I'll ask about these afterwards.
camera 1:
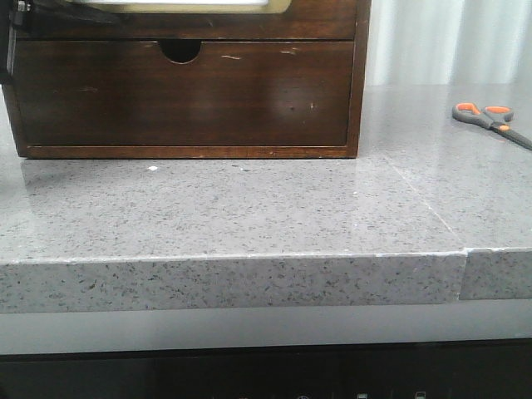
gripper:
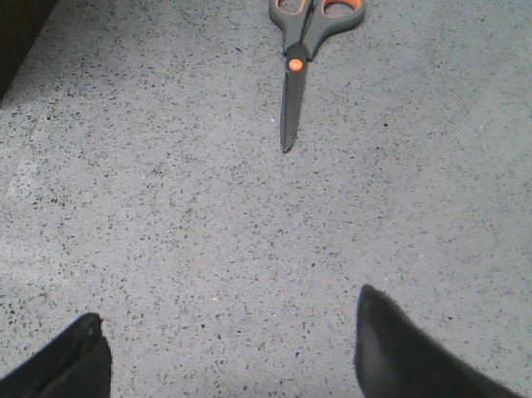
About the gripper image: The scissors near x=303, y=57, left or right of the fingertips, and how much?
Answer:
5.4 centimetres right
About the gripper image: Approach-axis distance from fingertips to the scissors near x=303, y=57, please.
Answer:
about 27.6 centimetres
